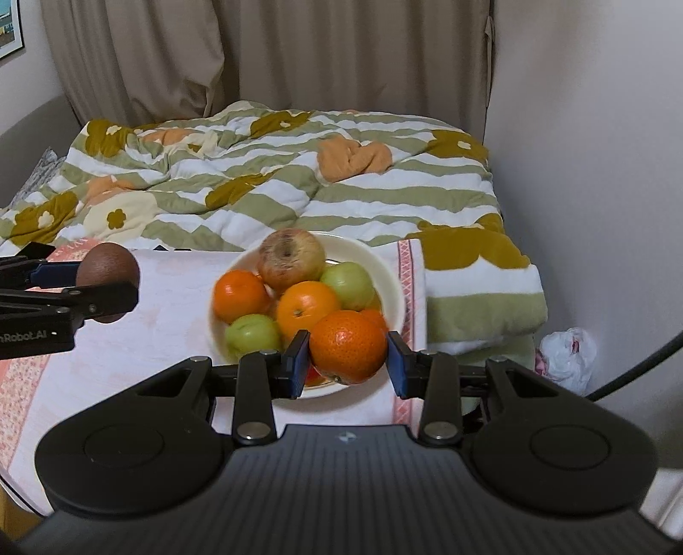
- Compared with the spot at pixel (471, 31), is the spot at pixel (430, 398) closer to the camera? Write 1 for yes and 0 for no.
- 1
- Depth order question: does the spot at pixel (389, 188) come after the spot at pixel (281, 93) going away from the camera? Write 1 for yes and 0 for no.
- 0
- The spot at pixel (499, 187) — depth?
- Around 42 inches.
- Compared with the spot at pixel (219, 166), is the spot at pixel (256, 359) closer to the camera? Write 1 for yes and 0 for no.
- 1
- What's the distance between the spot at pixel (281, 93) and the spot at pixel (499, 187)?
- Around 40 inches.
- Give me the direct distance from the spot at pixel (219, 166) to the spot at pixel (471, 31).
- Around 43 inches.
